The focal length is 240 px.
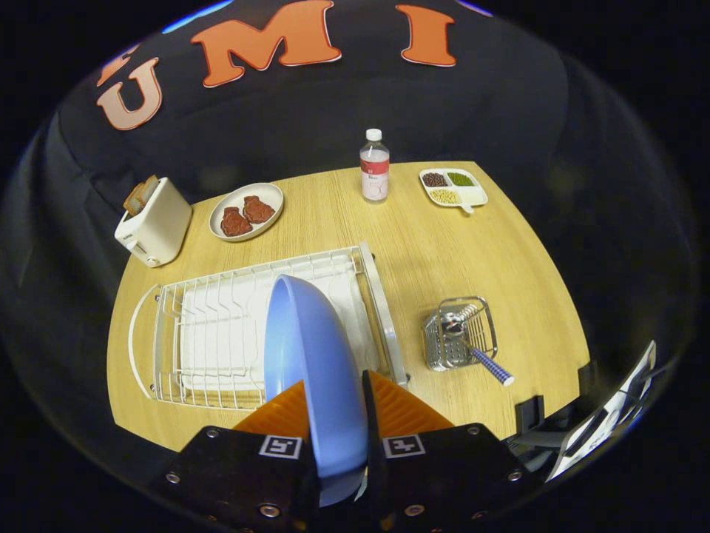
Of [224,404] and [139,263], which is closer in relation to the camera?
[224,404]

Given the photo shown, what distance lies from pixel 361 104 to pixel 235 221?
452 millimetres

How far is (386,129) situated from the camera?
0.54 m

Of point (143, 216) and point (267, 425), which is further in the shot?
point (143, 216)

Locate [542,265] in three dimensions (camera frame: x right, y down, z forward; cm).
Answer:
(40.3, -0.8, 40.5)

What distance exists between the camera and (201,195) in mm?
671

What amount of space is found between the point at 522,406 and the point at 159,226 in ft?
2.68

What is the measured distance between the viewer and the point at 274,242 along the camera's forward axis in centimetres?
48.3

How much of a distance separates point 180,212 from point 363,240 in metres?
0.49

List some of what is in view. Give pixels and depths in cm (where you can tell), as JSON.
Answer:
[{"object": "blue plate", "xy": [309, 369], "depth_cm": 9.0}, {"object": "dish rack", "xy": [216, 333], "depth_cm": 36.3}, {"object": "white toaster", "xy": [154, 222], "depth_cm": 39.0}, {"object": "wooden bench", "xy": [453, 259], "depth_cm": 43.1}, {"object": "small metal basket", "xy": [457, 337], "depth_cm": 30.3}, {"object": "water bottle", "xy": [374, 166]}]

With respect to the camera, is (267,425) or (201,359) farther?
(201,359)

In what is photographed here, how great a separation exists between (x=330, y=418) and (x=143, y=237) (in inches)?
22.25

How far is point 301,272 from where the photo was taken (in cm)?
42.5

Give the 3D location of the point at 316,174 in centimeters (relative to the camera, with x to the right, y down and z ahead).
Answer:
(-10.2, -28.8, 60.9)

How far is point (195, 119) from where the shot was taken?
1.364ft

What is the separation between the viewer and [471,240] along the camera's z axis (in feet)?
1.48

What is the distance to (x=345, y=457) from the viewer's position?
0.06 meters

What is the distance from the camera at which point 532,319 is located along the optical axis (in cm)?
34.7
